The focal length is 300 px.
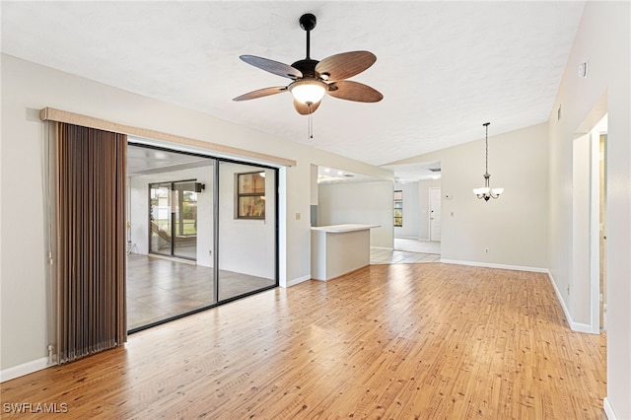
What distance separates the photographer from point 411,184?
12773 millimetres

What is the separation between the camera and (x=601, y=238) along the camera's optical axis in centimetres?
335

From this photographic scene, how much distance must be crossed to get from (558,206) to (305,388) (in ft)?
14.7

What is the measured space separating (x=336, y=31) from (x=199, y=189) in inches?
105

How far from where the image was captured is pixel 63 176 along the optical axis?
2.54m

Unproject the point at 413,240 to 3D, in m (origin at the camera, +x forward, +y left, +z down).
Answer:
(12.29, -3.97, 1.22)

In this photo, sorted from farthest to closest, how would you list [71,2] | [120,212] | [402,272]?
[402,272]
[120,212]
[71,2]

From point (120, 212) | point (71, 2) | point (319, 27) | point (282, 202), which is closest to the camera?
point (71, 2)

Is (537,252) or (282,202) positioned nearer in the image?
(282,202)

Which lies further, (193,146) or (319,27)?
(193,146)

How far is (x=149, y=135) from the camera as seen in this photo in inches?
123

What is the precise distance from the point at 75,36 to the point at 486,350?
4.28 metres

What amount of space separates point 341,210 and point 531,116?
19.7ft

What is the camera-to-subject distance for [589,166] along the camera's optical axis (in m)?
3.22

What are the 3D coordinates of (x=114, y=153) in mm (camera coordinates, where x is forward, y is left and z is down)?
(2871, 1895, -535)

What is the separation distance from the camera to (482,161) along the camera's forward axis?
691cm

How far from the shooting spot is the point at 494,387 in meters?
2.26

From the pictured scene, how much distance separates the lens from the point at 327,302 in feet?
14.2

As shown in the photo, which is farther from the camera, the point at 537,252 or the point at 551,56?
the point at 537,252

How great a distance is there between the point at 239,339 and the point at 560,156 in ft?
15.9

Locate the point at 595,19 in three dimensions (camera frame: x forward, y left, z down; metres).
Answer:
(2.29, -2.12, -1.44)

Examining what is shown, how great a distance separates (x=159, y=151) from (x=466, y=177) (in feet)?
21.1

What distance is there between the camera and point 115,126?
2.86 meters
